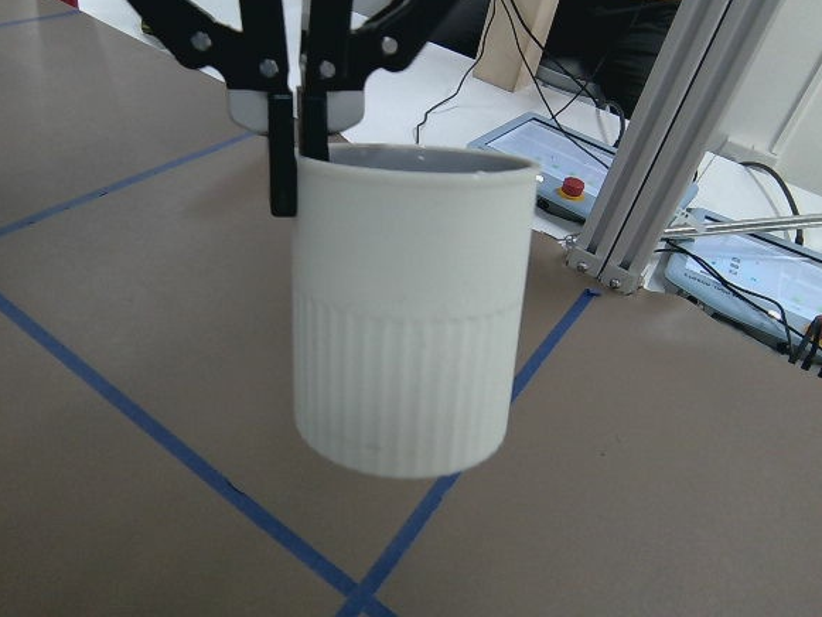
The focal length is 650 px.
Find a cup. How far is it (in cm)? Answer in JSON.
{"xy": [413, 235], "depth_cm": 22.0}
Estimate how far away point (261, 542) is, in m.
0.359
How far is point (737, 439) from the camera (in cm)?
48.1
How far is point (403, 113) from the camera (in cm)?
109.5
